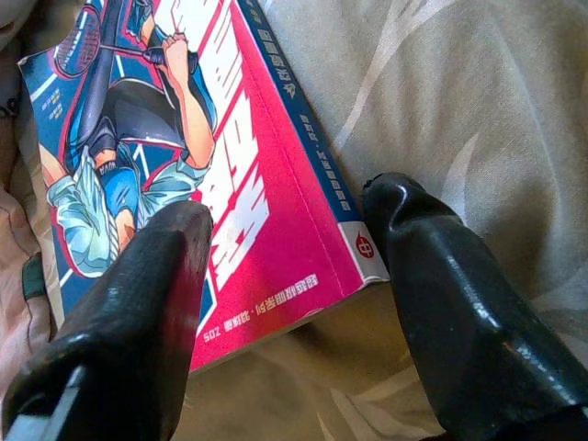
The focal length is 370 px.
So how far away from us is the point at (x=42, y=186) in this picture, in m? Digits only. 0.253
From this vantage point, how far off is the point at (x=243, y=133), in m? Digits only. 0.115
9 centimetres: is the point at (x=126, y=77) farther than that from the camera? yes
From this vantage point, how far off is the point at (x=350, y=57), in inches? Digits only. 3.9
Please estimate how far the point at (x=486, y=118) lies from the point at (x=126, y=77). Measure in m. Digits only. 0.152
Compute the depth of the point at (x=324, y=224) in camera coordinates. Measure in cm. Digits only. 9.1
